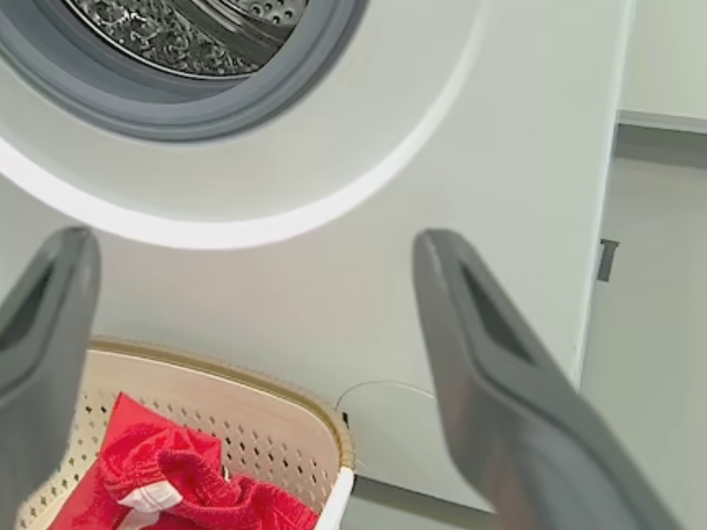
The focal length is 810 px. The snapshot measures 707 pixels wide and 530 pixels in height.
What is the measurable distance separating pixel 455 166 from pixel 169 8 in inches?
20.61

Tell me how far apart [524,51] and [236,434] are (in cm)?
33.6

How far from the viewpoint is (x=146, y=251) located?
22.75 inches

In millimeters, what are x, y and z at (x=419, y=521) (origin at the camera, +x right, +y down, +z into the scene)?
(49, 201, 658)

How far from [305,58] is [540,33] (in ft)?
0.44

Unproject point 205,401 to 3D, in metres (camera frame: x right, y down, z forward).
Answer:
(-0.111, 0.100, 0.595)

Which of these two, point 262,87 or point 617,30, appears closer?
point 617,30

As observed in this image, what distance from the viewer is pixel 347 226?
515 mm

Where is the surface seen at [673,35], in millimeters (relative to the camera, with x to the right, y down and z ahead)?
(363, -268, 984)

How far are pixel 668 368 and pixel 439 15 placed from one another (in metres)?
0.50

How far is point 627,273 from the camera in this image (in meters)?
0.93

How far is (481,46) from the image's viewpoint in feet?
1.40

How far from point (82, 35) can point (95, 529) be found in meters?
0.36

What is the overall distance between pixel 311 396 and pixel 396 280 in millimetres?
134

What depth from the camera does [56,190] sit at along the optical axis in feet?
1.94

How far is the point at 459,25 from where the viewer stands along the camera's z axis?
442 mm

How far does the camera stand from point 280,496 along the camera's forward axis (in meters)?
0.56

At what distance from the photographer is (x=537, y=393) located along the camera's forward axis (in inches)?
3.55

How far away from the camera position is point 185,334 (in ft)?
2.01
